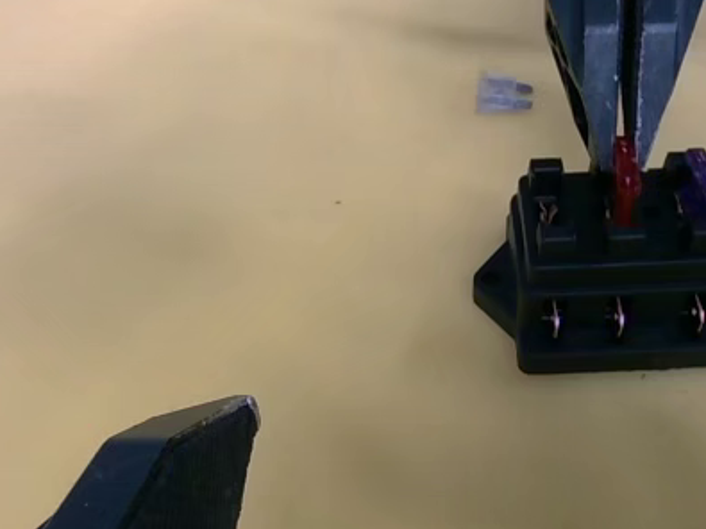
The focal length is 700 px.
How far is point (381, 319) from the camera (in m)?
0.172
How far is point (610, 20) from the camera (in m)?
0.146
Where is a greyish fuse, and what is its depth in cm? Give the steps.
Location: (503, 95)
Opposite edges: (478, 93), (531, 93)
Span in pixels = 531 − 478 = 53 px
Actual span ≈ 1.7 cm
Distance from the camera = focal length × actual span ÷ span in pixels = 700 × 1.7 ÷ 53 = 22.5 cm
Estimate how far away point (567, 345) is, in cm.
15.8
